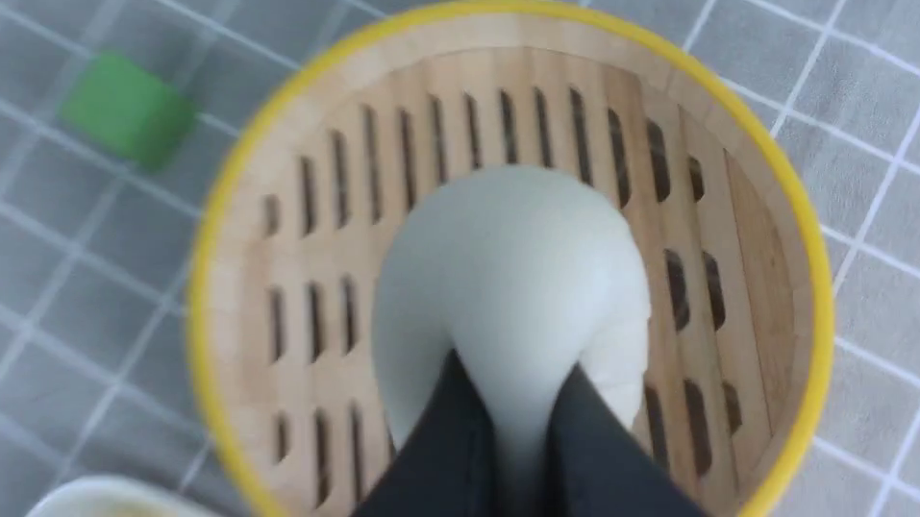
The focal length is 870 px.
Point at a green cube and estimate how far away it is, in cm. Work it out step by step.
Location: (123, 107)
Opposite edges: (105, 148), (152, 75)
Size in pixels = √((152 - 105)² + (148 - 75)²) = 87 px
Physical size ≈ 3.6 cm
Distance from the camera = focal length × physical size / size in pixels = 870 × 3.6 / 87 = 36.0 cm
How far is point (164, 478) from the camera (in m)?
0.361
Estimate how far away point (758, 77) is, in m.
0.371
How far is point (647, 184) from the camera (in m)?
0.337
